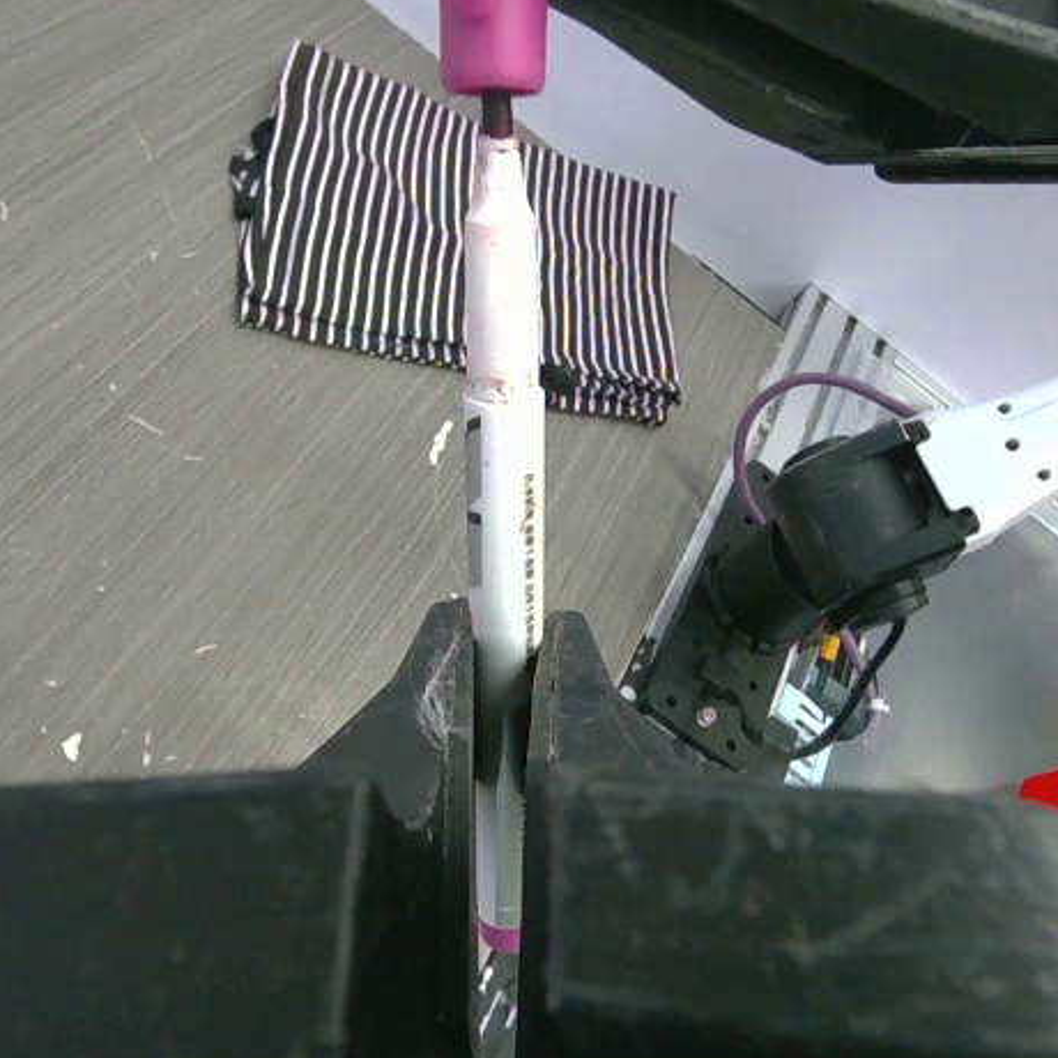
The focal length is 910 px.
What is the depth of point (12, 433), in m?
0.398
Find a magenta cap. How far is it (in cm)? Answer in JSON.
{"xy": [495, 3], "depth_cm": 8.6}
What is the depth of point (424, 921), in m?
0.051
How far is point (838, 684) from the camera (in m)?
0.532
